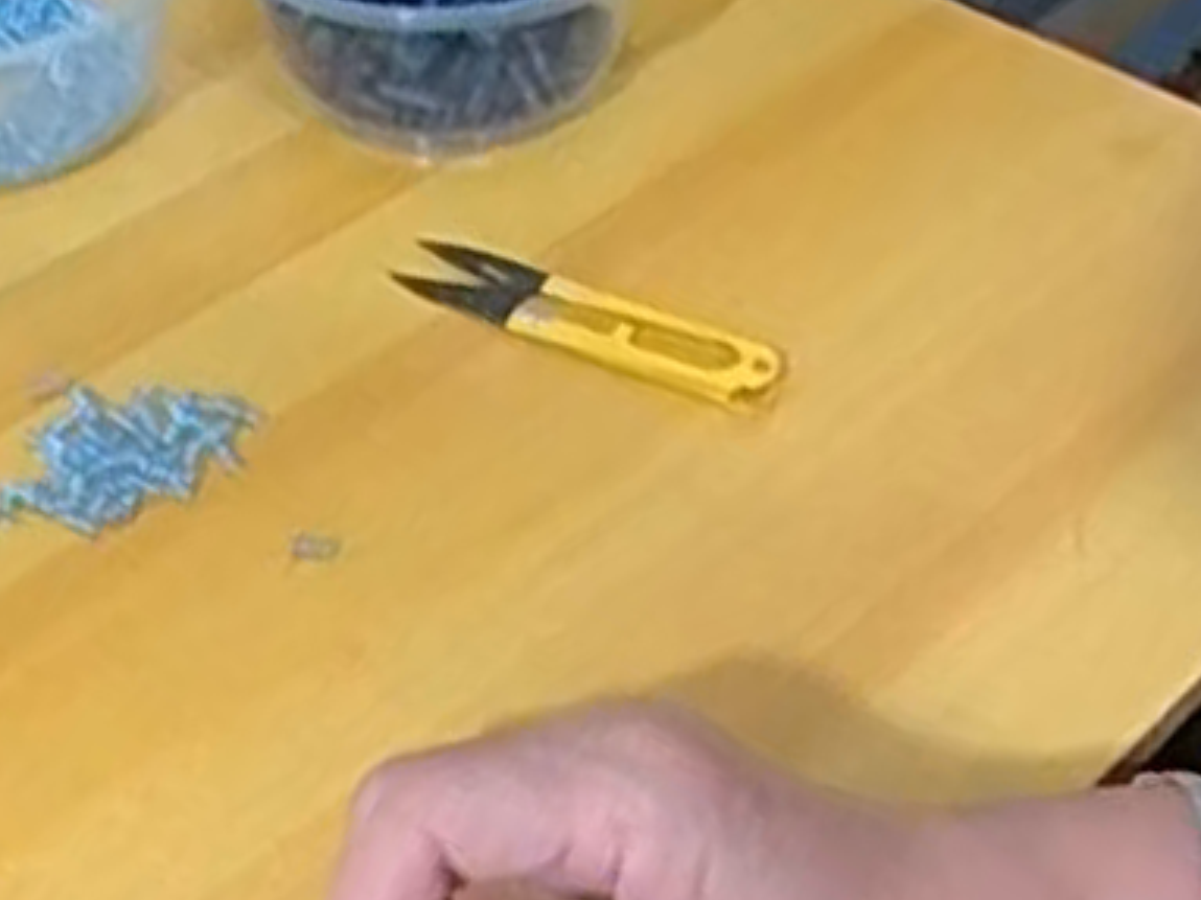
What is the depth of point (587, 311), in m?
0.50
